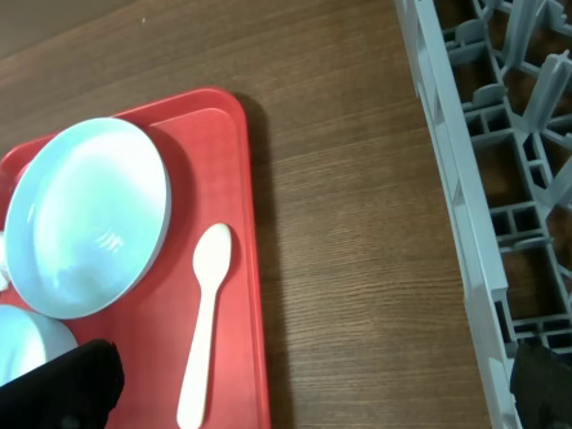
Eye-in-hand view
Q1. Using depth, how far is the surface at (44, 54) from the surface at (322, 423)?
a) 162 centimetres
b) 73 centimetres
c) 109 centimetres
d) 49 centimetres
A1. d)

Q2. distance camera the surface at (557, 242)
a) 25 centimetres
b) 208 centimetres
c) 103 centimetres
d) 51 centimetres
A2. a)

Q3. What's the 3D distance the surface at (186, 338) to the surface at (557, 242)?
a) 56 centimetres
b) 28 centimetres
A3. b)

